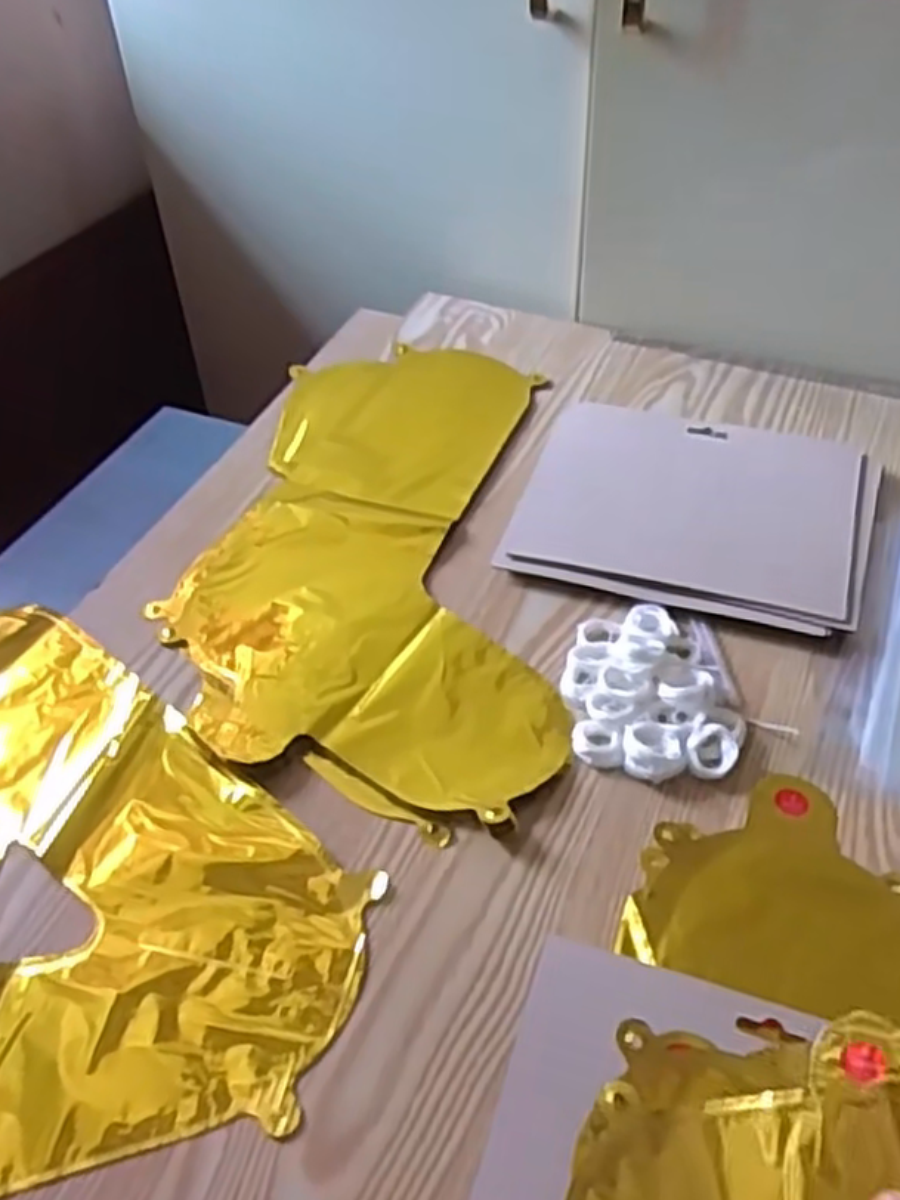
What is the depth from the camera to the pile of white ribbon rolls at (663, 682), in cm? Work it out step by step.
Opposite edges: (559, 693), (733, 693)
Real size parallel to the image plane ~ 9.2 cm
Size in pixels = 733 - 559 = 174 px
Focal length ~ 1000 px
Depth = focal length * real size / size in pixels = 1000 * 9.2 / 174 = 52.9 cm
